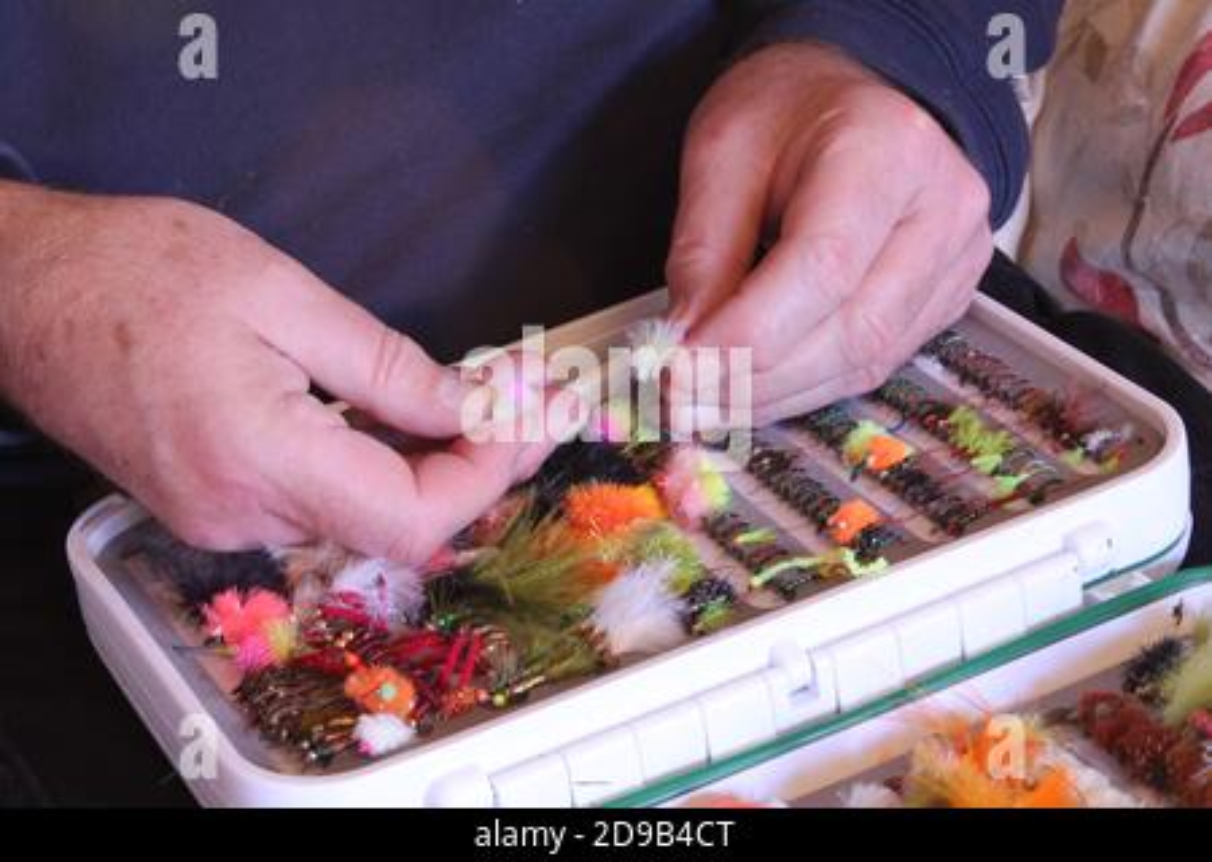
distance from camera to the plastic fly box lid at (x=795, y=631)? The camera is 0.657 meters from the plastic fly box lid at (x=795, y=631).
